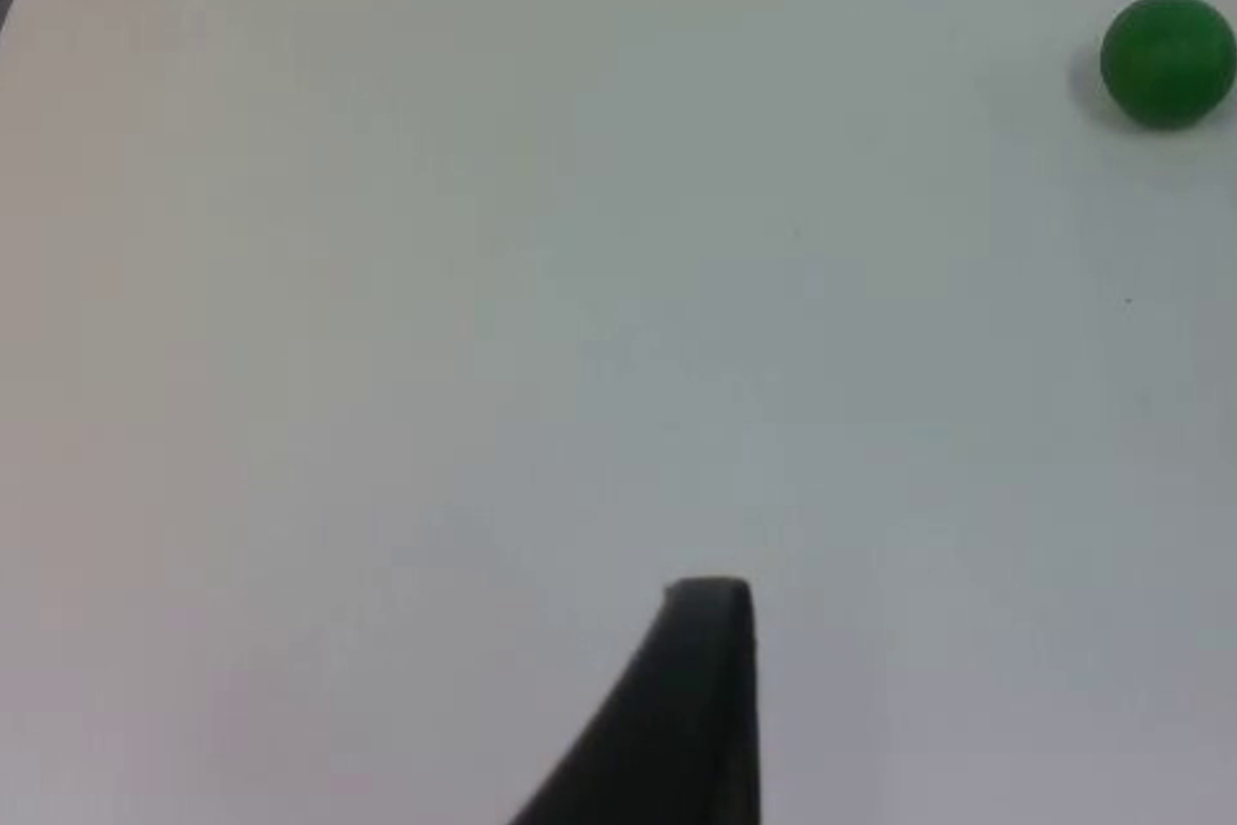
The width across the green ball @ <1171, 63> works out to 4.4 cm.
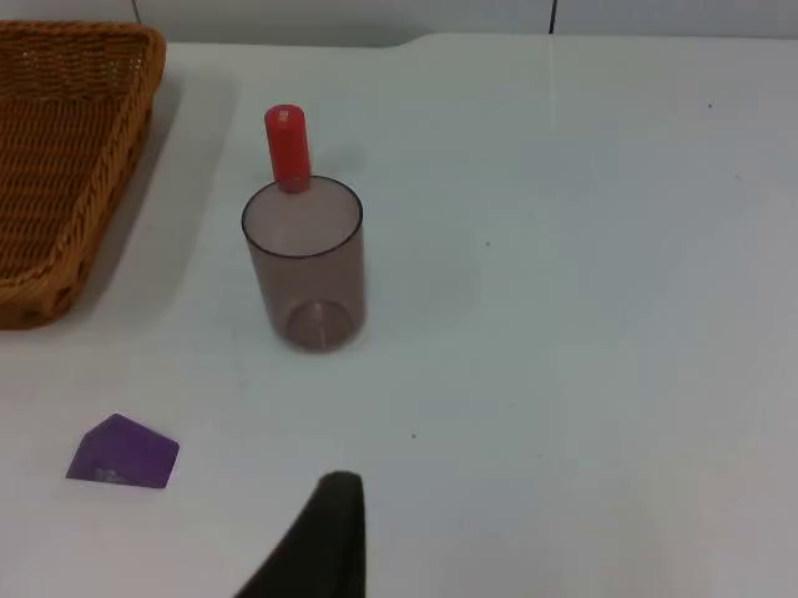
The width across the cup @ <303, 263> works out to 6.4 cm.
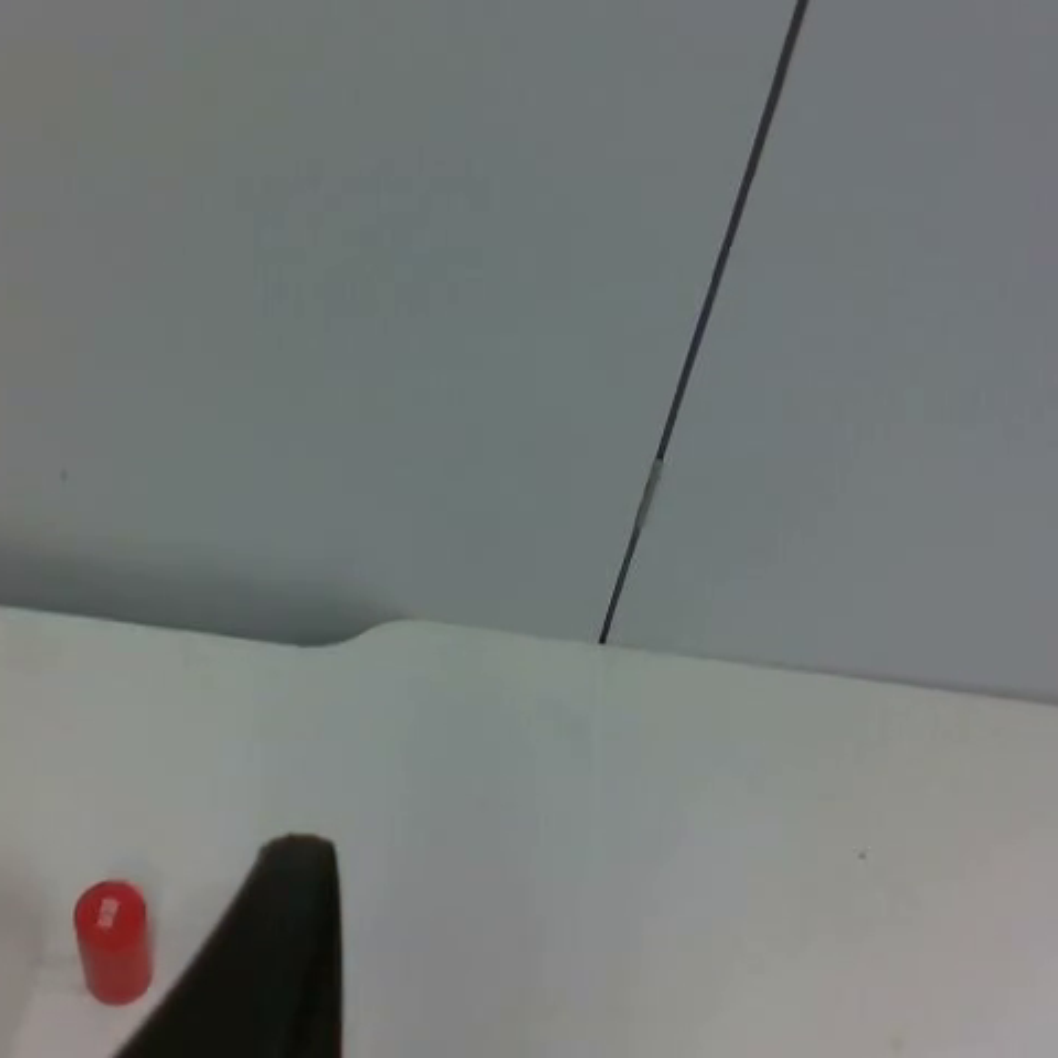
The width across the red cylinder @ <113, 942> works out to 2.9 cm.
